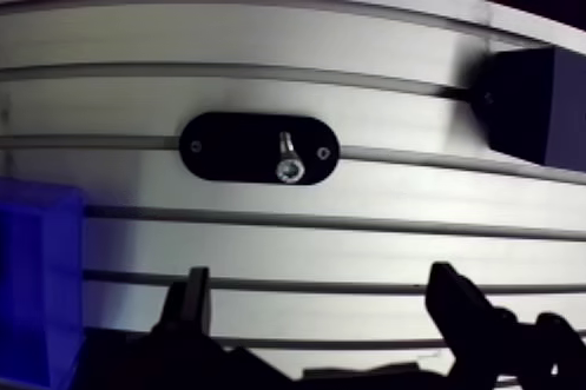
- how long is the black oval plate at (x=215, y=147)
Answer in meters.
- 0.105 m.
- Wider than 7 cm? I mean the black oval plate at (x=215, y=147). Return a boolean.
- False
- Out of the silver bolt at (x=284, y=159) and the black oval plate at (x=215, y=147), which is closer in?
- The silver bolt.
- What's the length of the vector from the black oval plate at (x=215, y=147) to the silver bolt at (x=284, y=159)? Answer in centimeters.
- 5.9 cm.
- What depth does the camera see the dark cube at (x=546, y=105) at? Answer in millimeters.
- 221 mm.
